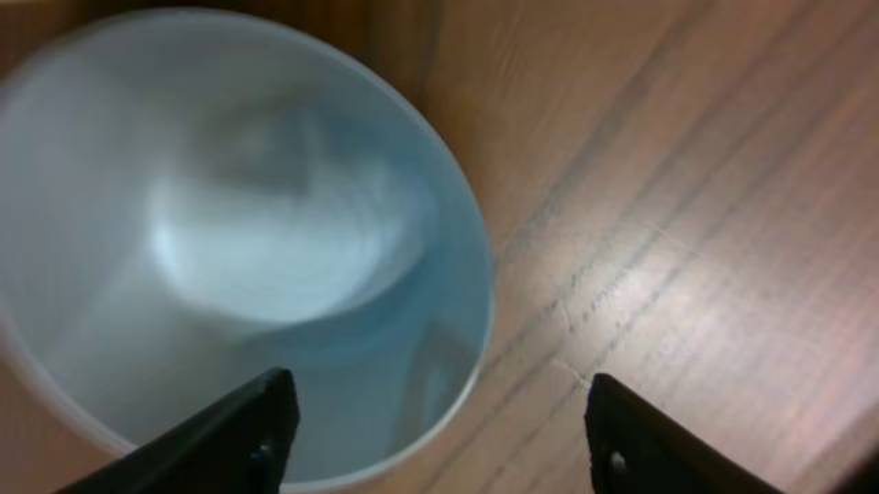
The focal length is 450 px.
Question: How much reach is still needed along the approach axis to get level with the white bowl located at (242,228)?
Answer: 6.1 cm forward.

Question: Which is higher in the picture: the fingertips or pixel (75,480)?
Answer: The fingertips.

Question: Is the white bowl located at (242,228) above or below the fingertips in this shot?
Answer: Above.

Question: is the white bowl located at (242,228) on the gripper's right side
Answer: no

